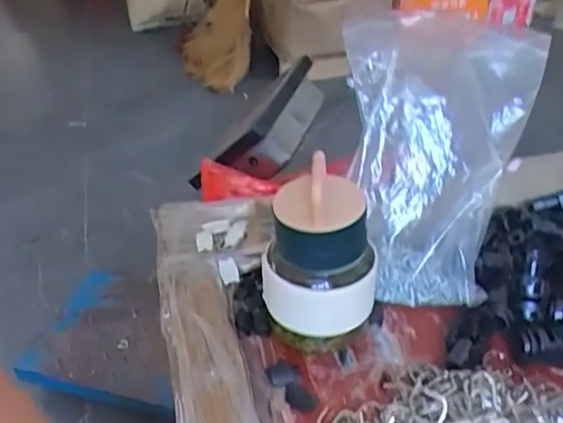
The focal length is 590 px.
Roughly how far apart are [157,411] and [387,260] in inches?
33.92

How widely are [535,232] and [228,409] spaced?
274mm

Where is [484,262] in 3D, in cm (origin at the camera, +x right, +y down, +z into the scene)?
(15.8, 3.9, 46.1)

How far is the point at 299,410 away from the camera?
384 millimetres

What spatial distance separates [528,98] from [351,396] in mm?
276

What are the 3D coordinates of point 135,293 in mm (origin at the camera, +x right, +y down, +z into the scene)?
(-352, 198, 1435)

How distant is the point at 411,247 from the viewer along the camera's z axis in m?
0.49

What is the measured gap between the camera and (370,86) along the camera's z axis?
47.5 cm

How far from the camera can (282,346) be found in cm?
42.5

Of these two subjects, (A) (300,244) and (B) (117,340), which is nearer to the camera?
(A) (300,244)

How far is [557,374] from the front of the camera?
1.341 feet

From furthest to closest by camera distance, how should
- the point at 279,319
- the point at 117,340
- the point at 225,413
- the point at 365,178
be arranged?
1. the point at 117,340
2. the point at 365,178
3. the point at 279,319
4. the point at 225,413

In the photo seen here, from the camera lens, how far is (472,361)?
39.9cm

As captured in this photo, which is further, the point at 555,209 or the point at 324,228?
the point at 555,209

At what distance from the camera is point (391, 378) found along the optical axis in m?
0.40

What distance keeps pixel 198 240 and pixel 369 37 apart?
216 mm

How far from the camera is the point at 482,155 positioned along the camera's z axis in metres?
0.48

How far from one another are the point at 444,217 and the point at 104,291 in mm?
1132

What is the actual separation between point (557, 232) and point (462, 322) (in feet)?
0.37

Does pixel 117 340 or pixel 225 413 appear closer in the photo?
pixel 225 413

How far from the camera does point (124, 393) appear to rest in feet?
3.81

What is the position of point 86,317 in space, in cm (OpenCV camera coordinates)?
(-46.7, 25.3, 142.4)

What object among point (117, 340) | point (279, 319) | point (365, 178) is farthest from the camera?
point (117, 340)
